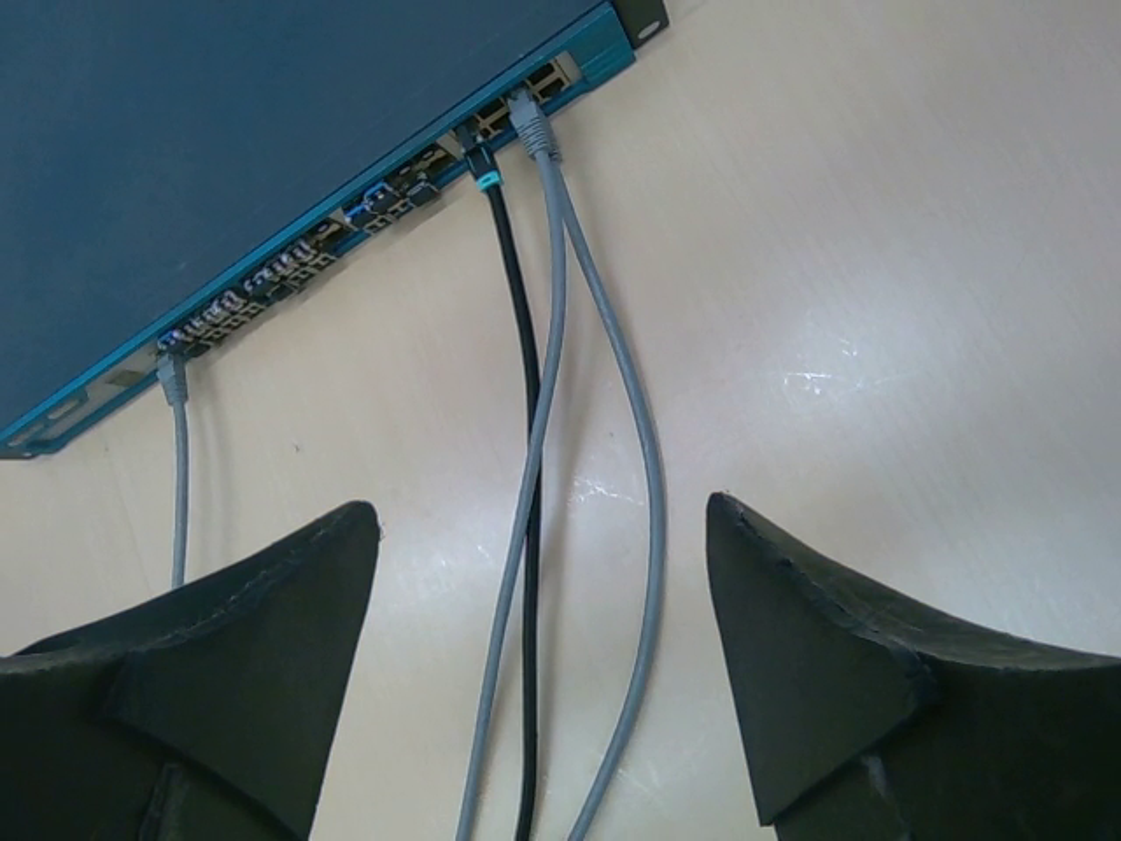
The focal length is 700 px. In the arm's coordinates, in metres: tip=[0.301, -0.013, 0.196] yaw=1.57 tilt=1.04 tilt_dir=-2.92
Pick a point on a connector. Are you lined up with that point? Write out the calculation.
Connector: at (531, 123)
Going straight down, the gripper lands at: (693, 511)
Offset right in the image ~ -0.059 m
Offset up in the image ~ 0.177 m
Image right, in the arm's axes = (cos(yaw), sin(yaw)) = (cos(1.57), sin(1.57)) = (0.001, 1.000)
Image up, in the arm's axes = (-sin(yaw), cos(yaw)) = (-1.000, 0.001)
Move = offset right * image right + offset up * image up = -0.059 * (0.001, 1.000) + 0.177 * (-1.000, 0.001) = (-0.177, -0.059) m
Target = tip + move = (0.301, -0.013) + (-0.177, -0.059) = (0.124, -0.072) m
Distance to move = sqrt((-0.177)**2 + (-0.059)**2) = 0.187 m
Lined up (within 0.02 m)? 0.187 >= 0.02, so no
